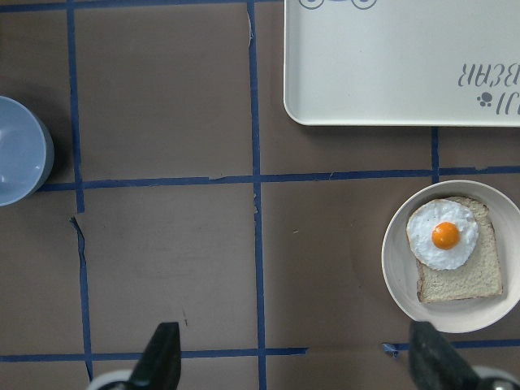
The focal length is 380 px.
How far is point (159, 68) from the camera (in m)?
0.503
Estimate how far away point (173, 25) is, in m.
0.500
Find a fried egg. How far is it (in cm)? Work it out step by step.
Position in the image: (441, 227)
Edges: (407, 234), (478, 234)
Apparent size = 478 - 407 = 71 px
True size ≈ 9.1 cm
Distance = focal length × true size / apparent size = 380 × 9.1 / 71 = 48.7 cm
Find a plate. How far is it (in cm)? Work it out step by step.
Position in the image: (472, 314)
Edges: (450, 180), (450, 332)
Apparent size = 332 - 180 = 152 px
True size ≈ 20.1 cm
Distance = focal length × true size / apparent size = 380 × 20.1 / 152 = 50.3 cm
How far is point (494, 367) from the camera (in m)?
0.518
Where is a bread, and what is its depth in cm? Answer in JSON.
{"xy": [477, 278], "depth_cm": 49.5}
